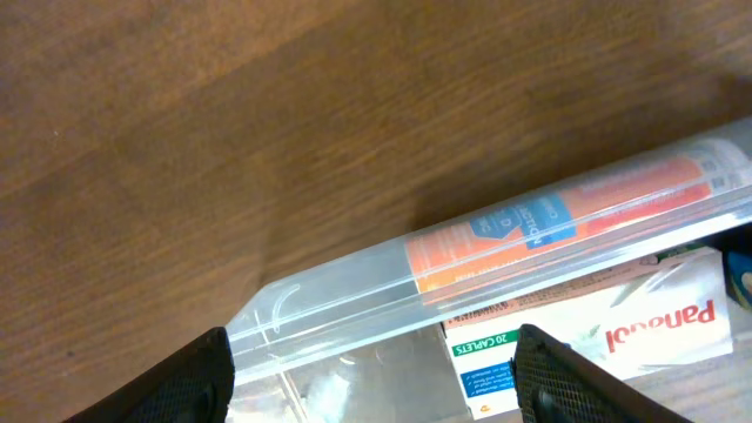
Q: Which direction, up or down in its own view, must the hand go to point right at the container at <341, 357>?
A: Down in the wrist-cam view.
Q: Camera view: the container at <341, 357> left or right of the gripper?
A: It's left for the container at <341, 357>.
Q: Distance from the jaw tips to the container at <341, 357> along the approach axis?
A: 0.082 m forward.
